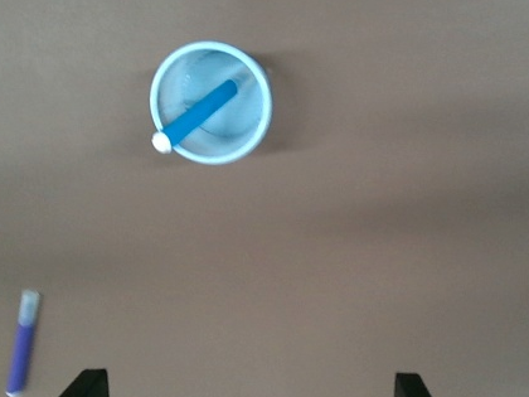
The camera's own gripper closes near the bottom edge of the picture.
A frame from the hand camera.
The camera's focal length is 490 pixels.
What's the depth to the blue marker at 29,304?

52 centimeters

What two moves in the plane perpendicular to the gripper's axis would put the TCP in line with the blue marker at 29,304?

26 centimeters left and 9 centimeters down

